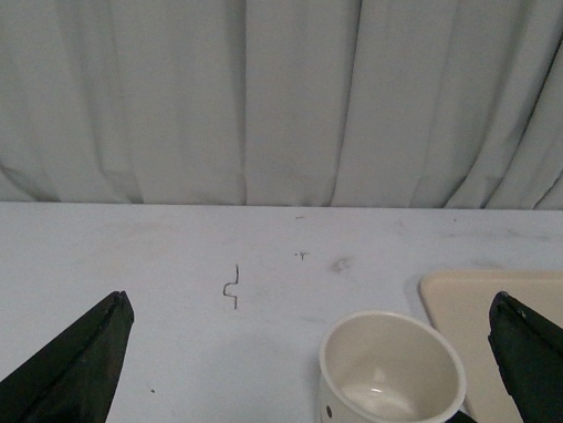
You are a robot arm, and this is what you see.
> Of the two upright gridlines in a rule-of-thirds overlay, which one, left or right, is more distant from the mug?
Left
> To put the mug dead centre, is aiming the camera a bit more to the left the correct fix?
No
